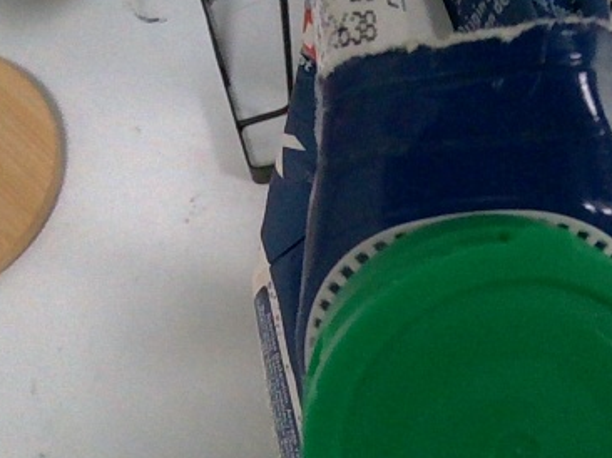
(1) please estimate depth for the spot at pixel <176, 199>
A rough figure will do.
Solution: 30 centimetres
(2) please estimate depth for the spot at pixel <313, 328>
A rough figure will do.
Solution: 7 centimetres
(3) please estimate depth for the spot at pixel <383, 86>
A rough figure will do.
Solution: 6 centimetres
